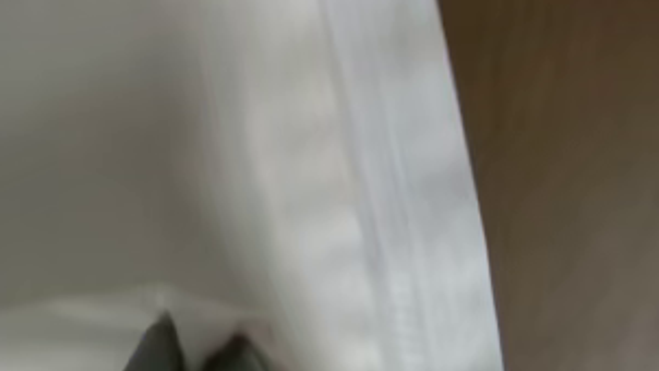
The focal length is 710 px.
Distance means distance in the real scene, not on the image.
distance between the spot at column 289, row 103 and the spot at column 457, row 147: 35 millimetres.
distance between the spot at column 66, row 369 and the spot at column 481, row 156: 107 millimetres.
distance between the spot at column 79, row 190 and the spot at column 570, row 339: 108 millimetres.
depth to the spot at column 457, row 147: 147 millimetres.
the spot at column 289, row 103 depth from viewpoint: 151 millimetres.
